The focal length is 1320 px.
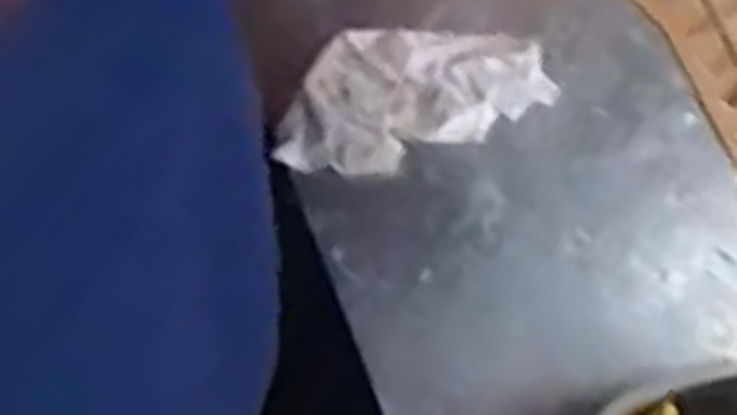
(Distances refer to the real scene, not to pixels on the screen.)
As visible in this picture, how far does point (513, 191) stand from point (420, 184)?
2.04 inches

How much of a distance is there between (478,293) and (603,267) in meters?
0.071

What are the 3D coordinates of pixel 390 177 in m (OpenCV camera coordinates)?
(0.013, -0.017, 0.732)

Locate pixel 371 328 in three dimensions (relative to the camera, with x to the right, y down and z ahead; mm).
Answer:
(3, 65, 722)

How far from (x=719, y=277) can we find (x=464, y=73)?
18.1 cm

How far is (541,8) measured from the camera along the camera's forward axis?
742 mm

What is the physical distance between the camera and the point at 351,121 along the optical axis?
71.6 centimetres

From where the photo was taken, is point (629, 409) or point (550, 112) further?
point (550, 112)

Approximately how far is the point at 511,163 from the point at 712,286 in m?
0.130

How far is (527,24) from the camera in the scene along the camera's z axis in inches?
29.20

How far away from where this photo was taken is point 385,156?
0.722 metres

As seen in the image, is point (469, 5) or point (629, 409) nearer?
point (629, 409)

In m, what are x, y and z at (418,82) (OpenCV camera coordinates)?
(0.028, -0.070, 0.732)

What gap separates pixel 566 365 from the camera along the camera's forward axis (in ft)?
2.283

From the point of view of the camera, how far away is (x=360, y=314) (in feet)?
2.369

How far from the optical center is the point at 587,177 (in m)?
0.731

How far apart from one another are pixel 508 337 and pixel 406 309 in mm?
58

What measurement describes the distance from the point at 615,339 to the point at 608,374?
0.020m

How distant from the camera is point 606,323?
2.306 feet

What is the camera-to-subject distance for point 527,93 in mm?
727
